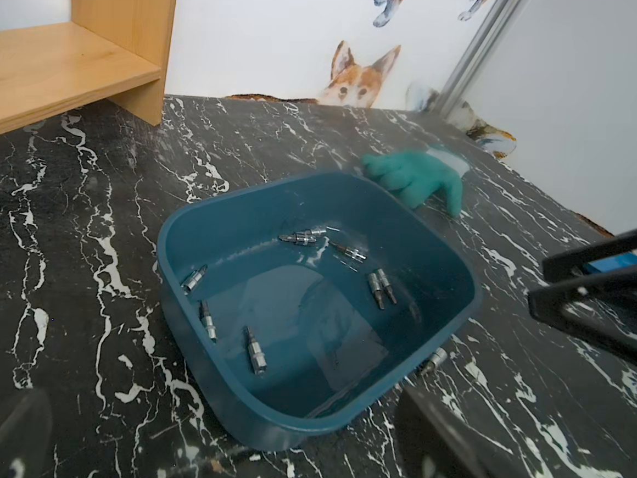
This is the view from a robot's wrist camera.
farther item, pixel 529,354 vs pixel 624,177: Pixel 624,177
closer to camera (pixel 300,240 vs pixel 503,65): Pixel 300,240
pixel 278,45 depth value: 22.7 inches
